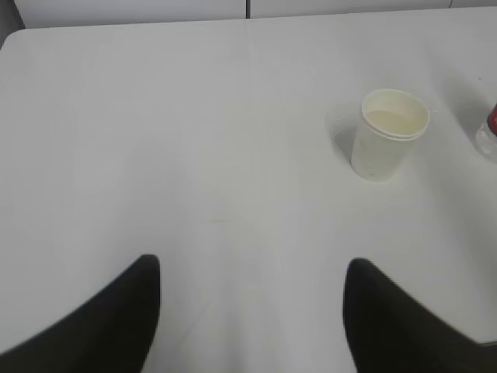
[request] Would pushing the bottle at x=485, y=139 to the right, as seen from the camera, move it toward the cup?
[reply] no
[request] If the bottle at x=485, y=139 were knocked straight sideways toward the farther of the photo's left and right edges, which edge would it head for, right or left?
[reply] left
